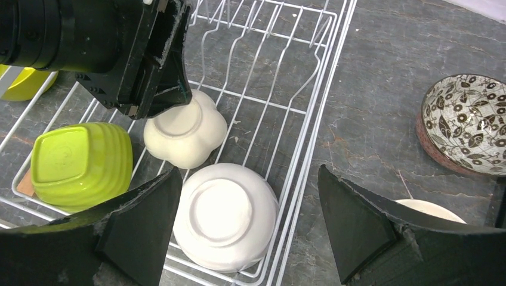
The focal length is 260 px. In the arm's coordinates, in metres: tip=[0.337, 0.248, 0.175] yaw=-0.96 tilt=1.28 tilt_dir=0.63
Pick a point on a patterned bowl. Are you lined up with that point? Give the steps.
Patterned bowl: pixel (460, 119)
Where the gripper would land if lowered straight down: (254, 200)
Offset right in the image ≈ 0.250 m
Offset up in the image ≈ 0.107 m
Image right, in the arm's axes = (cos(yaw), sin(yaw)) = (cos(-0.96), sin(-0.96)) = (0.574, -0.819)
Image up, in the arm's axes = (-sin(yaw), cos(yaw)) = (0.819, 0.574)
Move = offset right × image right + offset up × image up = 0.250 × (0.574, -0.819) + 0.107 × (0.819, 0.574) = (0.231, -0.143) m
Target = tip + move = (0.337, 0.248) + (0.231, -0.143) = (0.568, 0.105) m
Length of the move = √(0.231² + (-0.143)²) = 0.272 m
Lined up (within 0.02 m)? 0.272 ≥ 0.02, so no
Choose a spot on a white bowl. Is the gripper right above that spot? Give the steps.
White bowl: pixel (227, 211)
Where the gripper would land if lowered straight down: (254, 200)
Offset right in the image ≈ -0.024 m
Offset up in the image ≈ -0.009 m
Image right, in the arm's axes = (cos(yaw), sin(yaw)) = (cos(-0.96), sin(-0.96)) = (0.574, -0.819)
Image up, in the arm's axes = (-sin(yaw), cos(yaw)) = (0.819, 0.574)
Move = offset right × image right + offset up × image up = -0.024 × (0.574, -0.819) + (-0.009) × (0.819, 0.574) = (-0.021, 0.014) m
Target = tip + move = (0.337, 0.248) + (-0.021, 0.014) = (0.316, 0.262) m
Length of the move = √((-0.021)² + 0.014²) = 0.025 m
Lined up (within 0.02 m)? 0.025 ≥ 0.02, so no
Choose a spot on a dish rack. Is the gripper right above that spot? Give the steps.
Dish rack: pixel (271, 114)
Where the gripper would land if lowered straight down: (254, 200)
Offset right in the image ≈ 0.020 m
Offset up in the image ≈ 0.126 m
Image right, in the arm's axes = (cos(yaw), sin(yaw)) = (cos(-0.96), sin(-0.96)) = (0.574, -0.819)
Image up, in the arm's axes = (-sin(yaw), cos(yaw)) = (0.819, 0.574)
Move = offset right × image right + offset up × image up = 0.020 × (0.574, -0.819) + 0.126 × (0.819, 0.574) = (0.115, 0.056) m
Target = tip + move = (0.337, 0.248) + (0.115, 0.056) = (0.452, 0.304) m
Length of the move = √(0.115² + 0.056²) = 0.128 m
Lined up (within 0.02 m)? 0.128 ≥ 0.02, so no
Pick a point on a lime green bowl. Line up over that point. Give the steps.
Lime green bowl: pixel (81, 157)
Where the gripper would land if lowered straight down: (254, 200)
Offset right in the image ≈ -0.175 m
Offset up in the image ≈ 0.044 m
Image right, in the arm's axes = (cos(yaw), sin(yaw)) = (cos(-0.96), sin(-0.96)) = (0.574, -0.819)
Image up, in the arm's axes = (-sin(yaw), cos(yaw)) = (0.819, 0.574)
Move = offset right × image right + offset up × image up = -0.175 × (0.574, -0.819) + 0.044 × (0.819, 0.574) = (-0.064, 0.169) m
Target = tip + move = (0.337, 0.248) + (-0.064, 0.169) = (0.273, 0.417) m
Length of the move = √((-0.064)² + 0.169²) = 0.181 m
Lined up before moving (within 0.02 m)? 0.181 ≥ 0.02, so no
